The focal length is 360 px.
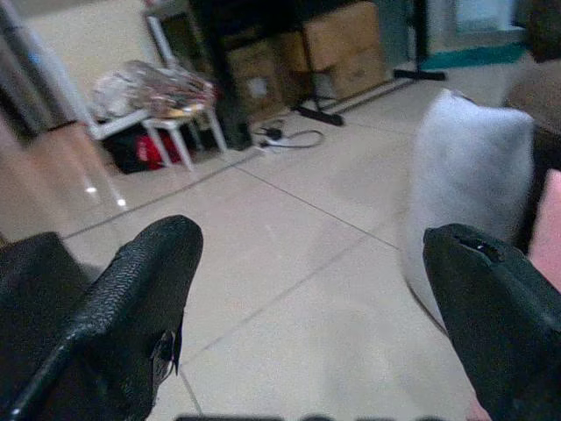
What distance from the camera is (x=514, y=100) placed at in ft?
1.888

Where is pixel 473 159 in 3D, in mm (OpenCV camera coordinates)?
(269, -74, 505)

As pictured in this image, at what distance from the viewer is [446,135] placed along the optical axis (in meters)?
0.553

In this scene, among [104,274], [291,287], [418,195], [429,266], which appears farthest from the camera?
[291,287]

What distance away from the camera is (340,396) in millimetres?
632

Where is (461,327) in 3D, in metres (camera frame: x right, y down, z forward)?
(0.041, 0.027, 0.083)

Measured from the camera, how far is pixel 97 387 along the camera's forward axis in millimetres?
61

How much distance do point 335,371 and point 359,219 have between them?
0.460 meters

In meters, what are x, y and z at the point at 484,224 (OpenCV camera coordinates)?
(0.301, 0.021, 0.536)

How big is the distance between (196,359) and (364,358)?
1.197 ft

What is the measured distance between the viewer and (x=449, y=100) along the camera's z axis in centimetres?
61.4

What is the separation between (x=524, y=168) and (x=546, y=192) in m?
0.052

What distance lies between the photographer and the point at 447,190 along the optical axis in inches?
21.89

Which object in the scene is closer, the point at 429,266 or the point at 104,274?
the point at 104,274

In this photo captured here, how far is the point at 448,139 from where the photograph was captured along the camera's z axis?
1.794 ft

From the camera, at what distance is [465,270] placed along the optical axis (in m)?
0.079

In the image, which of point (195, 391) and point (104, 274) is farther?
point (195, 391)

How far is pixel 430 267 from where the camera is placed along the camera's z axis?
99 millimetres

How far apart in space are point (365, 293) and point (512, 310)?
0.774 meters

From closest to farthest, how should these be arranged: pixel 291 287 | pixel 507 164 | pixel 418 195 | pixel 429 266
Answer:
1. pixel 429 266
2. pixel 507 164
3. pixel 418 195
4. pixel 291 287

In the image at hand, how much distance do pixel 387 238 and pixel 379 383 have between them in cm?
39.4

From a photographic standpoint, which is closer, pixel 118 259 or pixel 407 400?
pixel 118 259
